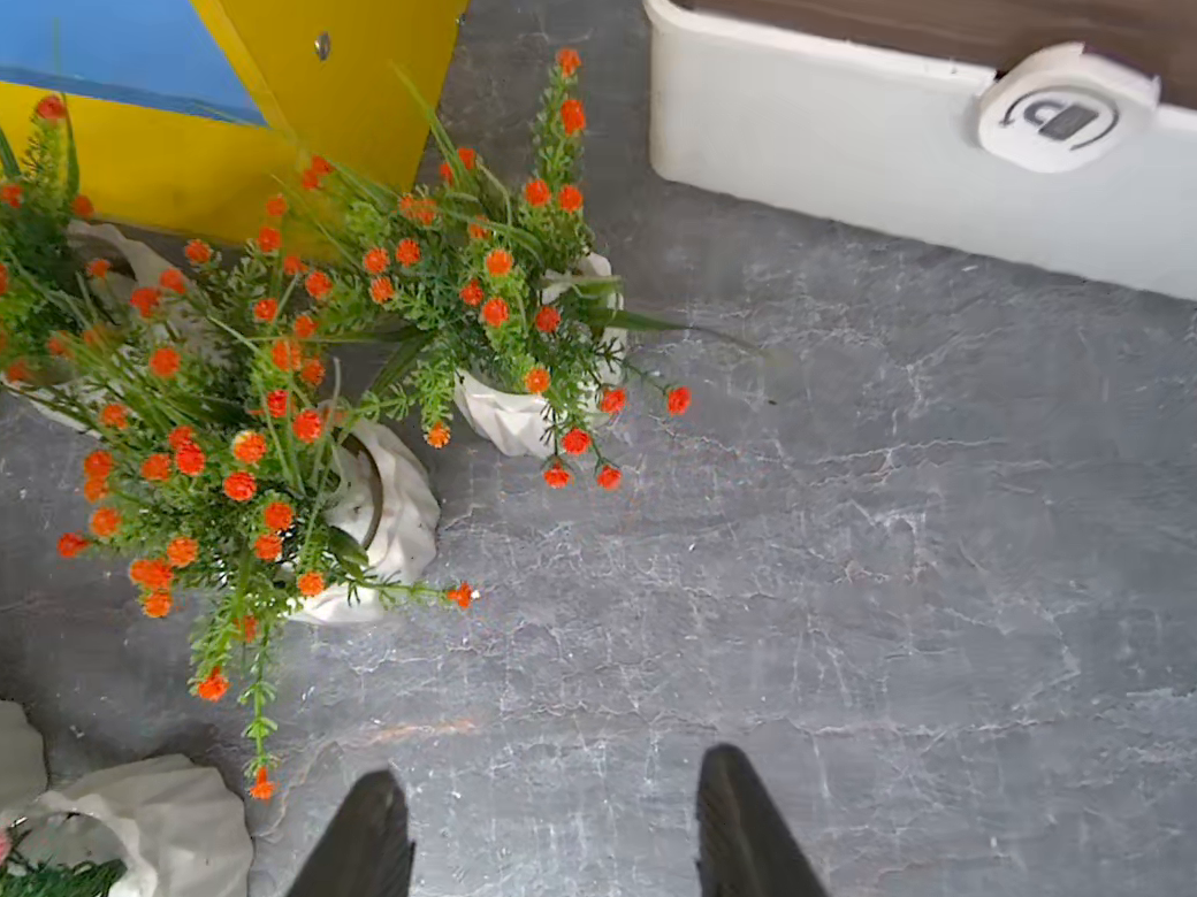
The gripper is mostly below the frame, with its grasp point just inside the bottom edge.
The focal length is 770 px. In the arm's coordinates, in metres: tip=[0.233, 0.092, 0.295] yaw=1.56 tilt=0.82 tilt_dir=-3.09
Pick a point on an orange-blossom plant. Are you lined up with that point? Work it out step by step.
Orange-blossom plant: at (212, 467)
Going straight down, the gripper lands at: (578, 732)
Offset right in the image ≈ -0.112 m
Offset up in the image ≈ 0.078 m
Image right, in the arm's axes = (cos(yaw), sin(yaw)) = (cos(1.56), sin(1.56)) = (0.011, 1.000)
Image up, in the arm's axes = (-sin(yaw), cos(yaw)) = (-1.000, 0.011)
Move = offset right × image right + offset up × image up = -0.112 × (0.011, 1.000) + 0.078 × (-1.000, 0.011) = (-0.079, -0.111) m
New position = tip + move = (0.233, 0.092) + (-0.079, -0.111) = (0.154, -0.019) m
Length of the move = √((-0.079)² + (-0.111)²) = 0.136 m
Lined up (within 0.02 m)? 0.136 ≥ 0.02, so no
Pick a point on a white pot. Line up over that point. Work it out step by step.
White pot: at (511, 420)
Going straight down, the gripper lands at: (578, 732)
Offset right in the image ≈ -0.027 m
Offset up in the image ≈ 0.122 m
Image right, in the arm's axes = (cos(yaw), sin(yaw)) = (cos(1.56), sin(1.56)) = (0.011, 1.000)
Image up, in the arm's axes = (-sin(yaw), cos(yaw)) = (-1.000, 0.011)
Move = offset right × image right + offset up × image up = -0.027 × (0.011, 1.000) + 0.122 × (-1.000, 0.011) = (-0.122, -0.026) m
New position = tip + move = (0.233, 0.092) + (-0.122, -0.026) = (0.111, 0.066) m
Length of the move = √((-0.122)² + (-0.026)²) = 0.125 m
Lined up before the move (within 0.02 m)? 0.125 ≥ 0.02, so no
